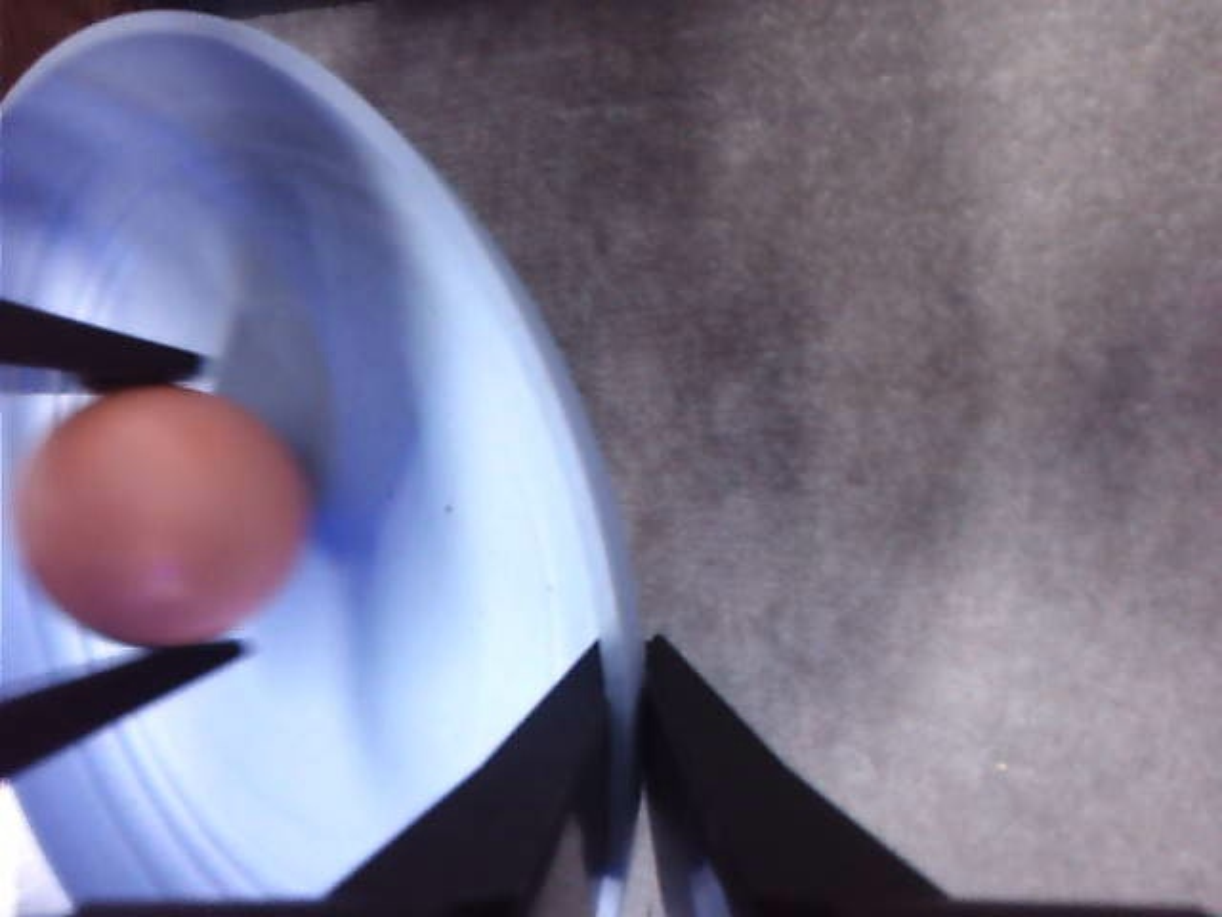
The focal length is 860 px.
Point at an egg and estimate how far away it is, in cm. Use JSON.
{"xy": [163, 512], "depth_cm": 14.6}
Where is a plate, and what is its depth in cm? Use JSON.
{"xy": [442, 537], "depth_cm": 15.0}
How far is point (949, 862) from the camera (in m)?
0.164
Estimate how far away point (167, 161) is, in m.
0.159
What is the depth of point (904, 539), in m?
0.166
